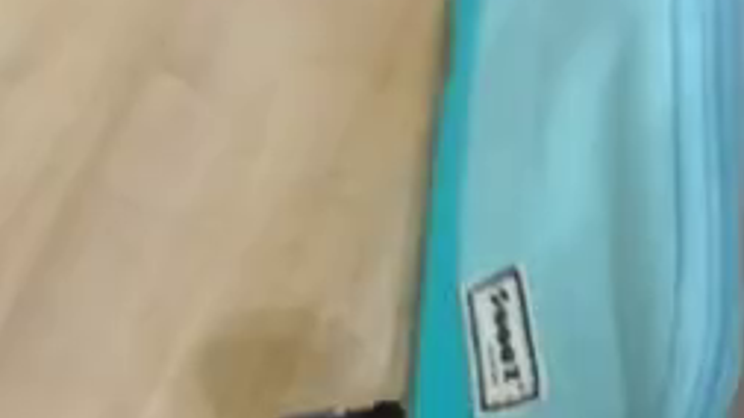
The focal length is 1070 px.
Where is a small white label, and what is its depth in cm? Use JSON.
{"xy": [501, 342], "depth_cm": 23.3}
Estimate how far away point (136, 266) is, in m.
0.304
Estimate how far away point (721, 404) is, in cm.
20.8
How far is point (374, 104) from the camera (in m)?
0.334
